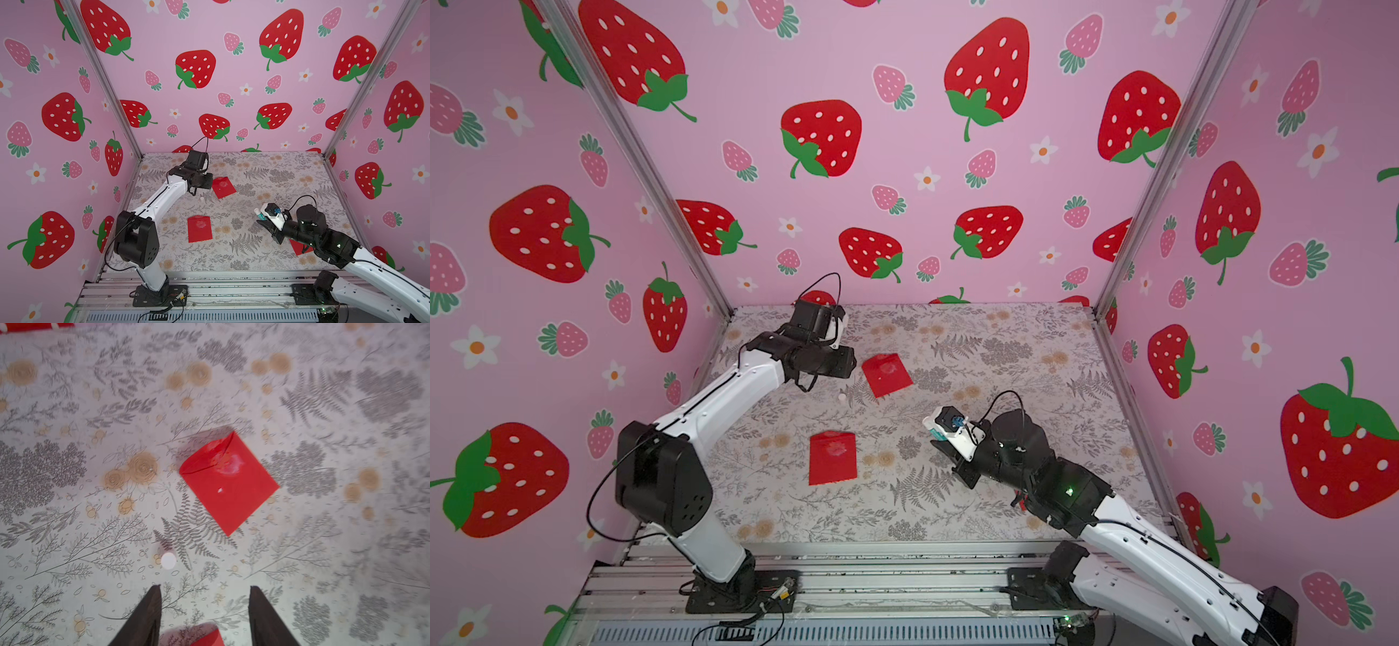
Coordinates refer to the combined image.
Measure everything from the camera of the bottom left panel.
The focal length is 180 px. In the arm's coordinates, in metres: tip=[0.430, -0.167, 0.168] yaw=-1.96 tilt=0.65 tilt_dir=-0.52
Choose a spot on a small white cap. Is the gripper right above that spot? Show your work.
Small white cap: at (168, 560)
Where the gripper would land: (199, 550)
Gap right in the image ≈ -0.040 m
Gap up in the image ≈ -0.011 m
Image right, in the arm's axes = (cos(yaw), sin(yaw)) = (cos(-1.96), sin(-1.96)) = (-0.379, -0.925)
Image up, in the arm's axes = (-sin(yaw), cos(yaw)) = (0.925, -0.379)
Move = gap right × image right + gap up × image up = -0.040 × (-0.379, -0.925) + (-0.011) × (0.925, -0.379) = (0.005, 0.041) m
Goal = tip + move = (0.430, -0.167) + (0.005, 0.041) = (0.435, -0.126) m
Length of the move = √(0.005² + 0.041²) = 0.041 m
Lined up (within 0.02 m)? 0.041 ≥ 0.02, so no
